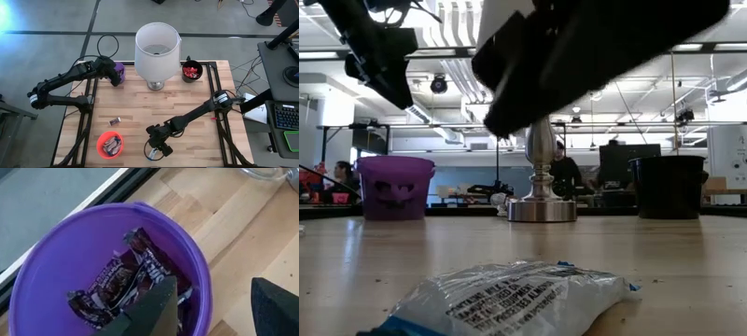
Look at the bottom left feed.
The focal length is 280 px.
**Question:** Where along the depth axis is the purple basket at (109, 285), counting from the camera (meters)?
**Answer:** 0.283 m

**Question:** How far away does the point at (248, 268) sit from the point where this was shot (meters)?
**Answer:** 0.307 m

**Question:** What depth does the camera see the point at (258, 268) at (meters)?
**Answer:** 0.305 m

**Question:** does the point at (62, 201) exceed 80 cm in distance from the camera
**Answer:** Yep

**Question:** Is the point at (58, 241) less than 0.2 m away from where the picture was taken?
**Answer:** Nope

